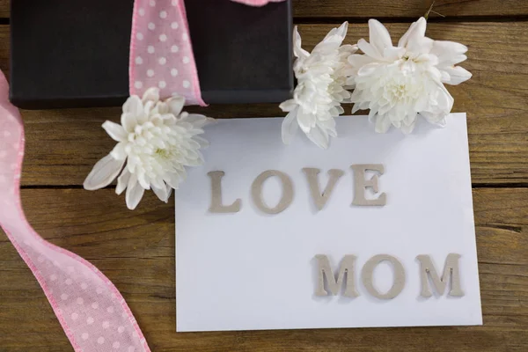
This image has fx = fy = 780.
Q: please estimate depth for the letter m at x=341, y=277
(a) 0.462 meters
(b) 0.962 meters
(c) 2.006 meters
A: a
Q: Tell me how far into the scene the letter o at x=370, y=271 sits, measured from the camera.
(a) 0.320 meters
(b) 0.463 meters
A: b
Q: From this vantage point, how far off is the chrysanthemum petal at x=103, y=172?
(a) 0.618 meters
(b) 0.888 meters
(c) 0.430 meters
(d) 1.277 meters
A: c
